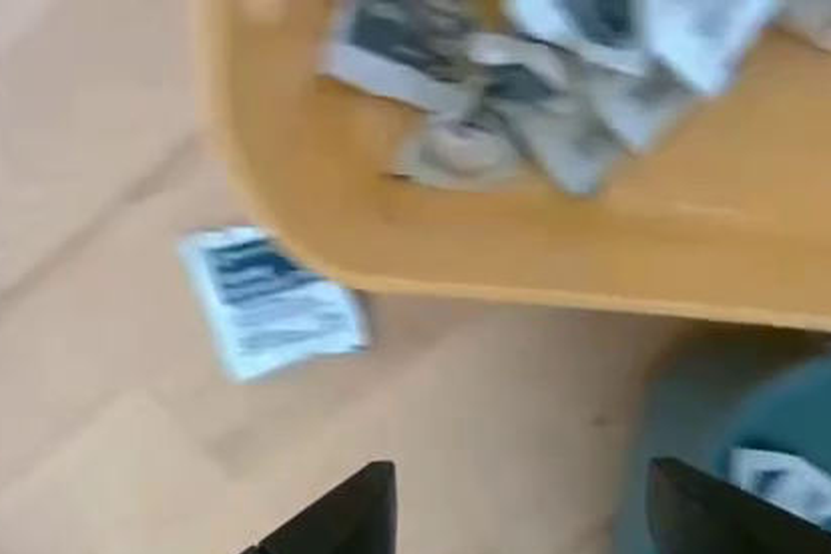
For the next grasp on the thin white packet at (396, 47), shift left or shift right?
Left.

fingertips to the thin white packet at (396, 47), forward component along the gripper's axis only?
About 9.8 cm.

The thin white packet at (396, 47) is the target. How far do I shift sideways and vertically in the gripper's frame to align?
Left by 2.7 cm, then up by 7.7 cm.

